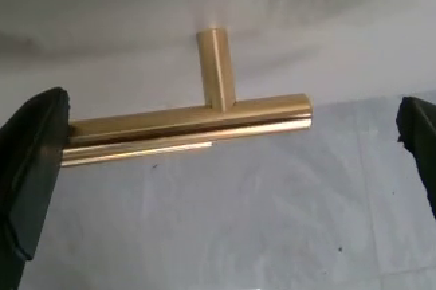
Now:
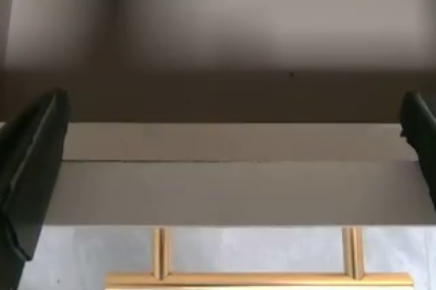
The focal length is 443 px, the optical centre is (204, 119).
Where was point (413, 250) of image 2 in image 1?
[352, 190]
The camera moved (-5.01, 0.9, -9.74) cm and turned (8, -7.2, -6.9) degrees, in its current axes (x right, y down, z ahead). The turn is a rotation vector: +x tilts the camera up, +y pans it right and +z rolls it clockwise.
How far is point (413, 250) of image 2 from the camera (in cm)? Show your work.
Same point in image 1: (352, 190)
Lens distortion: small
With the camera's turn undone = (352, 190) rotated by (-8, 7.2, 6.9) degrees = (409, 284)
Shift in y = 284 - 250 = 34 px
Pixels from centre = 284 - 119 = 165 px
Depth = (focal length * move down - pixels from centre * move ahead) / shift = (443 * 0.9 - 165 * (-9.74)) / 34 = (398.7 - (-1607.1)) / 34 = 2005.8 / 34 = 59.0 cm
